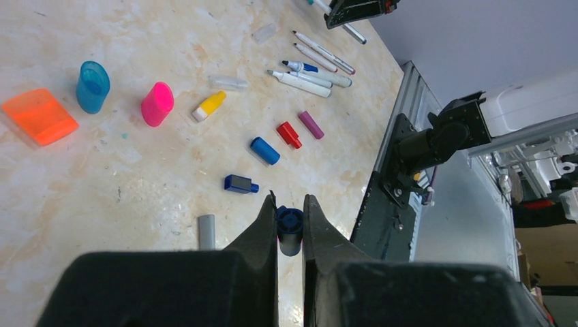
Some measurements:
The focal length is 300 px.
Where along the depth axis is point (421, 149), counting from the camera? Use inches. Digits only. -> 18.3
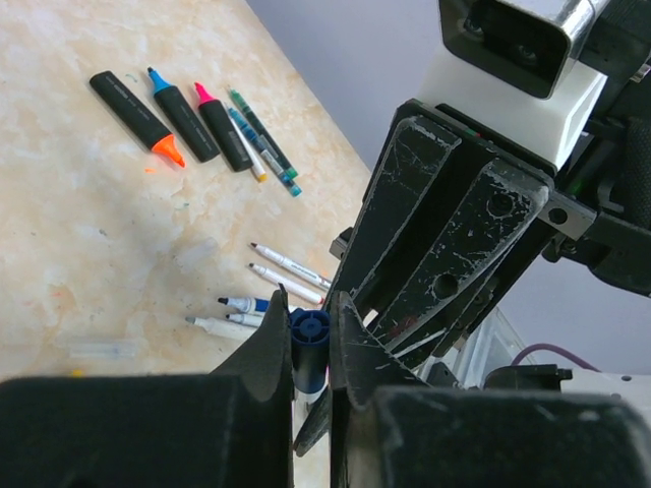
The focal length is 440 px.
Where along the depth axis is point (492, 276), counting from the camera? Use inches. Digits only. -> 7.1
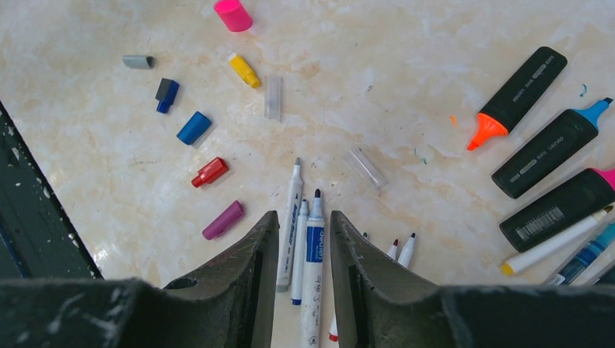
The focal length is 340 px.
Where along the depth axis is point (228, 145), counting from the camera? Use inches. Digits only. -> 12.4
